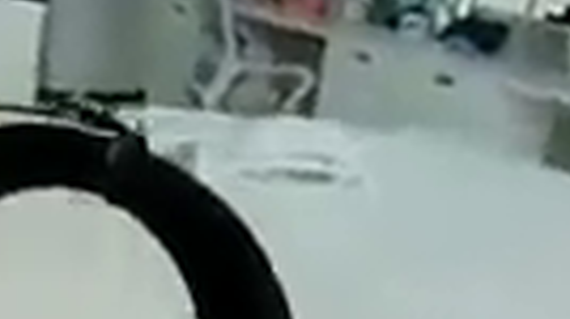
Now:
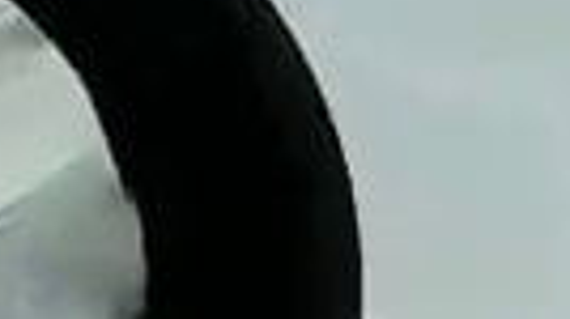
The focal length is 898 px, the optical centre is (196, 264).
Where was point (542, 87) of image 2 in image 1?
[545, 305]
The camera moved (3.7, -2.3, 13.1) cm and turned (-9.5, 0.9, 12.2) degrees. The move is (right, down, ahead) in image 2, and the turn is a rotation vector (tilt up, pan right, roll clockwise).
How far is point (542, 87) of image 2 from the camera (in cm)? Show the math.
Match in image 1: (545, 305)
Lens distortion: too large to triangulate
Depth ≈ 39.5 cm
